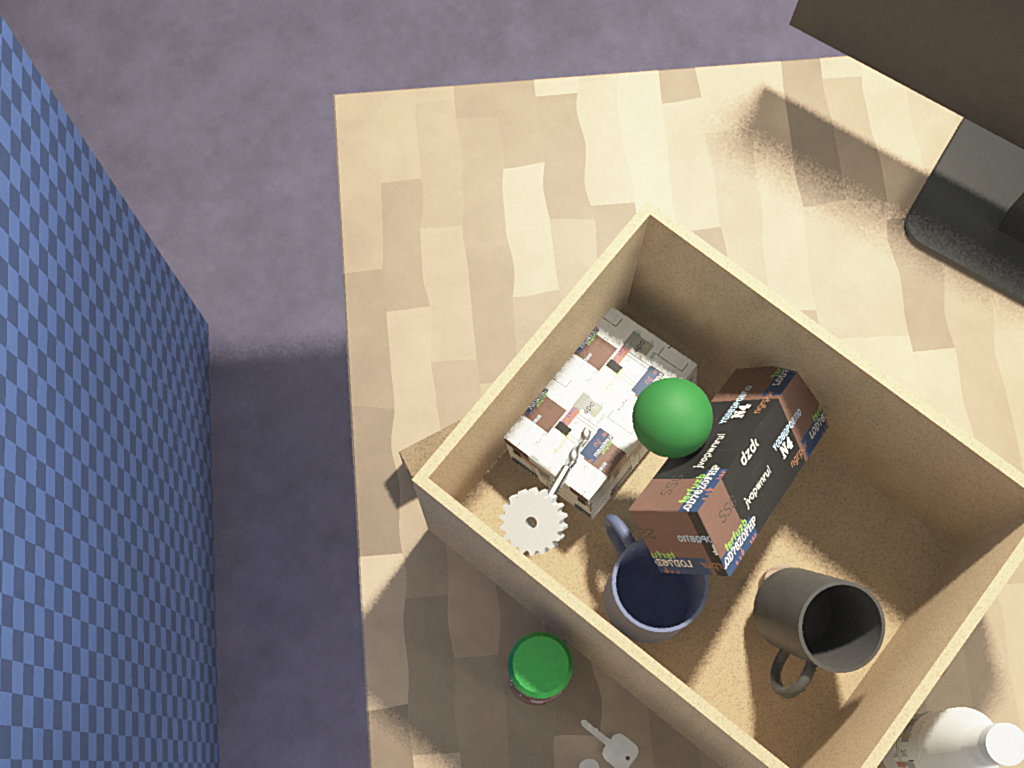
> depth from camera for the box near <731, 473>
[centimetres] Format: JSON
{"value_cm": 107.2}
> Distance between the box near <731, 473> and the ball near <672, 417> please
[centimetres] Format: JSON
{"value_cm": 6.5}
> The point at <69, 301> nearer to the lens than the point at <787, 470>? Format: JSON
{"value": false}
> Is the ball near <672, 417> farther from the camera than the point at <115, 123>, or is it the other way around? Format: JSON
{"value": "point at <115, 123>"}
